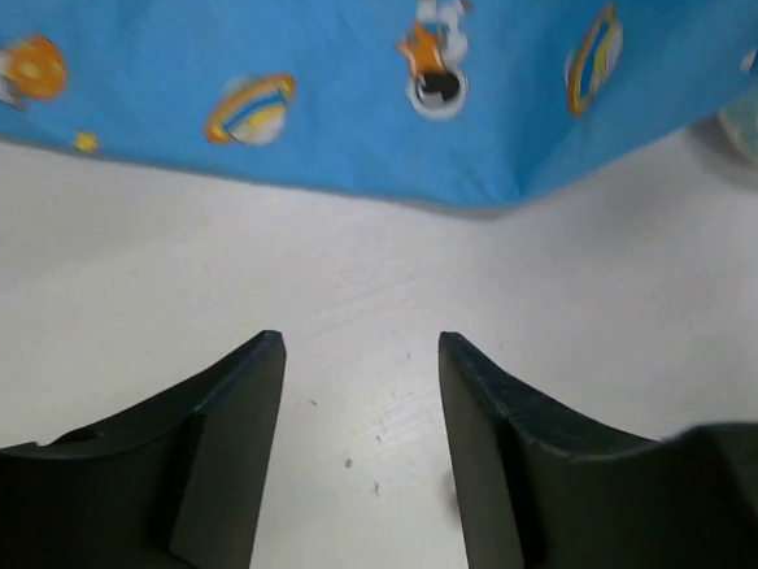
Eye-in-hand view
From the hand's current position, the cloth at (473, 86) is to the right.
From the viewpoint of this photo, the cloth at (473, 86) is 12.5 inches away.
